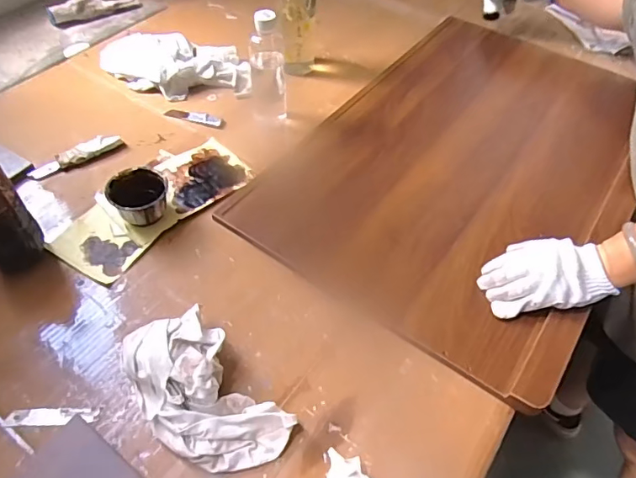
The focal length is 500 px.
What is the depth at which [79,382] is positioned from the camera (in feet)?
1.886

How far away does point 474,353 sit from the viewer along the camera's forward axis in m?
0.601

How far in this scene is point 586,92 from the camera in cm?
96.0

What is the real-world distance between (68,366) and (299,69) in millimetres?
694

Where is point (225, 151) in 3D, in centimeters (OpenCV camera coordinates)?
(-15.7, -14.7, 84.3)

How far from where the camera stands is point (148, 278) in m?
0.668

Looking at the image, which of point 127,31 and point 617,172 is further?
point 127,31

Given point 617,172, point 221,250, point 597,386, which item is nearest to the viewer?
point 221,250

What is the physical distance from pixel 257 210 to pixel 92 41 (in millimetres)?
631

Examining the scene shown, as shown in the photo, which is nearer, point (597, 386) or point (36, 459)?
point (36, 459)

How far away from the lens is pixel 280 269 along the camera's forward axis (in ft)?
2.234

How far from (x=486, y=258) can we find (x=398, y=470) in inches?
12.14

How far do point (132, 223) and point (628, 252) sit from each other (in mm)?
643

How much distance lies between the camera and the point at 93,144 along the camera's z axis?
813 mm

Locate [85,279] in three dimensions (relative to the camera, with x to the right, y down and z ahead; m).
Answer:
(-0.306, 0.054, 0.656)

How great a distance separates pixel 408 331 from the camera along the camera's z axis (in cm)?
61.6

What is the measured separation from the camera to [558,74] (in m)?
1.010

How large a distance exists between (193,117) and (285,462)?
608 mm

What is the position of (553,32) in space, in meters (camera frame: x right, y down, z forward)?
(0.558, -0.489, 1.181)

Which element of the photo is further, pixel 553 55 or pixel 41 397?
pixel 553 55

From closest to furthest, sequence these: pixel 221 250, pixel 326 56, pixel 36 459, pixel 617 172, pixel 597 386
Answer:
pixel 36 459
pixel 221 250
pixel 617 172
pixel 597 386
pixel 326 56

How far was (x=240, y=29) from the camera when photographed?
3.642ft

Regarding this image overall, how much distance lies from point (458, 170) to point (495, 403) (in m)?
0.396
